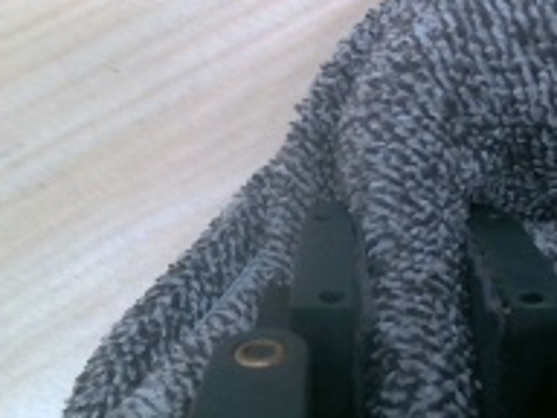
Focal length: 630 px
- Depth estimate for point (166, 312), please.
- 0.101 m
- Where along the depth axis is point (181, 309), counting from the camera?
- 0.101 m
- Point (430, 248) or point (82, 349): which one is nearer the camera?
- point (430, 248)
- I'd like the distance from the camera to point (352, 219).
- 0.092 m
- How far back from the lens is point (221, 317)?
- 0.098 m
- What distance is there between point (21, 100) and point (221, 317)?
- 0.076 m
